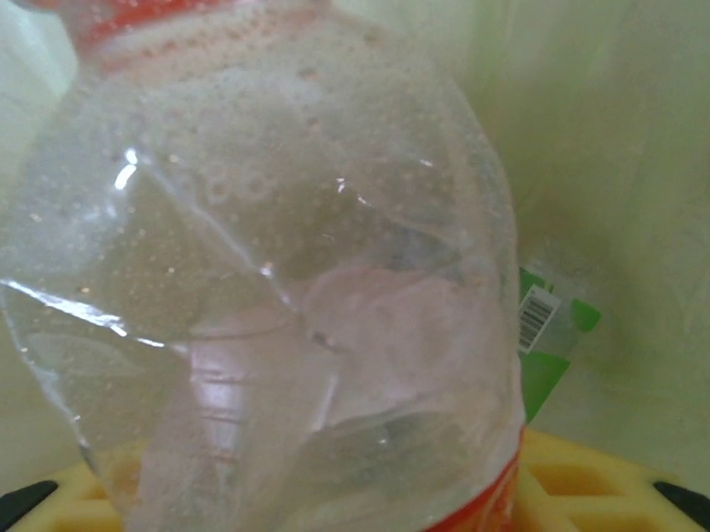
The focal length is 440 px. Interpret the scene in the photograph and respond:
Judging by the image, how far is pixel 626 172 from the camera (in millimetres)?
166

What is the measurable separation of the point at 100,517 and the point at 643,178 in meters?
0.19

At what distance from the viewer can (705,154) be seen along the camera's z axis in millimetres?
137

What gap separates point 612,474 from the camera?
0.07 m

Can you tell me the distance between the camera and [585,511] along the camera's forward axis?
58 millimetres

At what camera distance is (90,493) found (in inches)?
2.40

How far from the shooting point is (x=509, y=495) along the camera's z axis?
65 mm

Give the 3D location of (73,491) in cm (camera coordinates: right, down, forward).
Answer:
(-4.0, 3.1, 6.1)

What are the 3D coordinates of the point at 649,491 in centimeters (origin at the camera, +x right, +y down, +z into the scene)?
(4.1, 3.1, 6.1)

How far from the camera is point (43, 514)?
56 mm

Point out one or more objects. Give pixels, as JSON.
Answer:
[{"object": "orange cap", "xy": [139, 9]}, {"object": "barcode", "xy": [537, 319]}]

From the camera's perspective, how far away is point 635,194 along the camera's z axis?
168 millimetres
